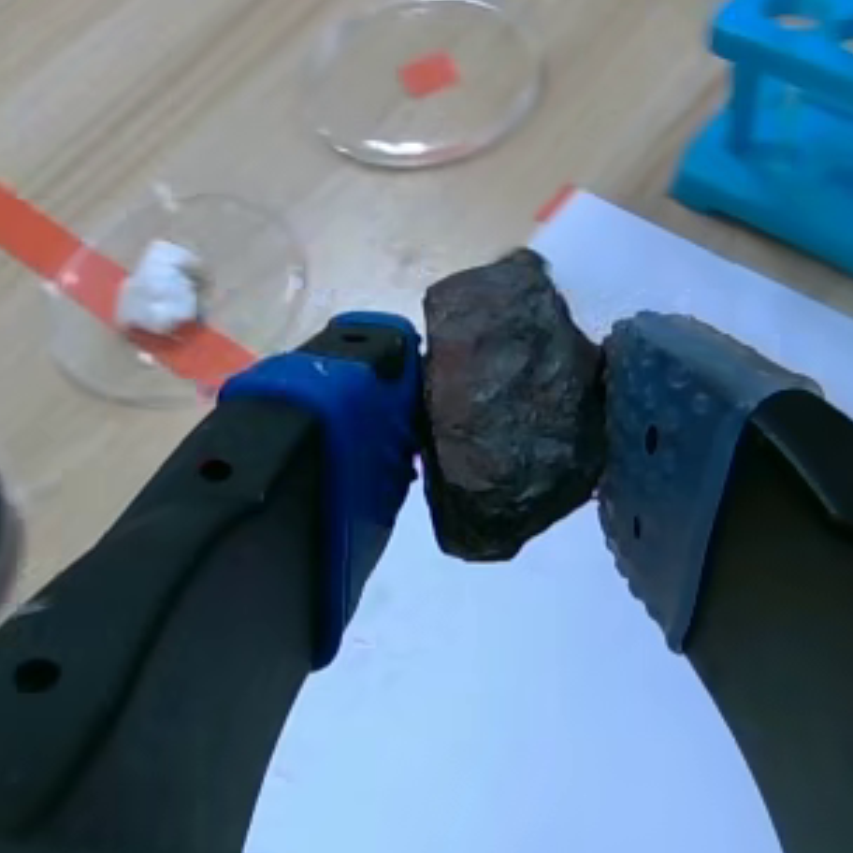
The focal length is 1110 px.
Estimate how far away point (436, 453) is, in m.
0.135
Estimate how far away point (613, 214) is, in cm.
37.2
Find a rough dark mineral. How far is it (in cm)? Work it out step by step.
Location: (512, 402)
Endpoints: (513, 251), (513, 556)
Apparent size = 556 - 251 = 305 px
Actual size ≈ 4.0 cm
Distance from the camera = focal length * actual size / apparent size = 1110 * 4.0 / 305 = 14.6 cm
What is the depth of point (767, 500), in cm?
10.5
